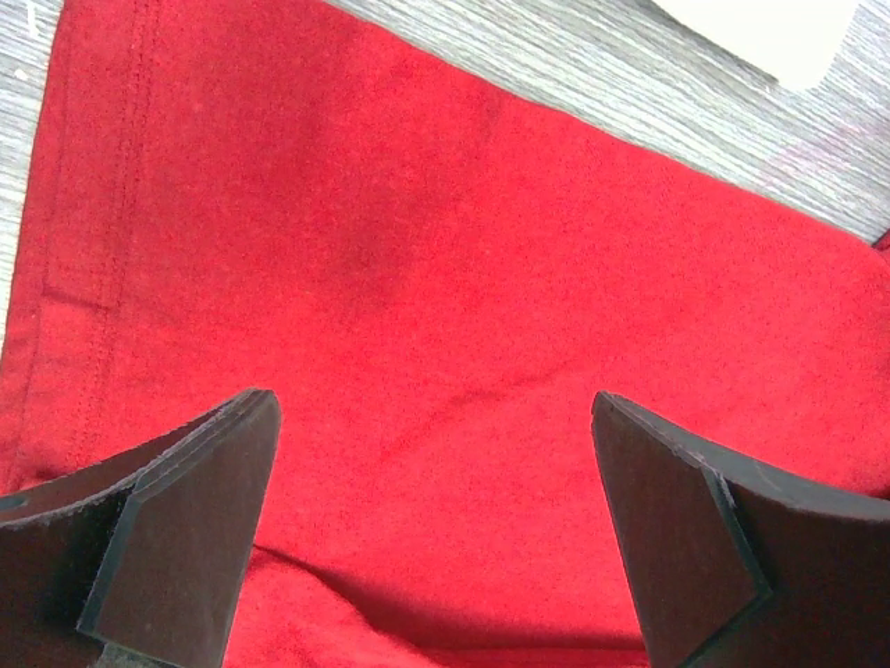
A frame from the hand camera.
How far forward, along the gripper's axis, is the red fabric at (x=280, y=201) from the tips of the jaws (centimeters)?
about 9.2 centimeters

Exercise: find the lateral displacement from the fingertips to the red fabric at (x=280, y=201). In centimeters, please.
left: 5.9 centimeters

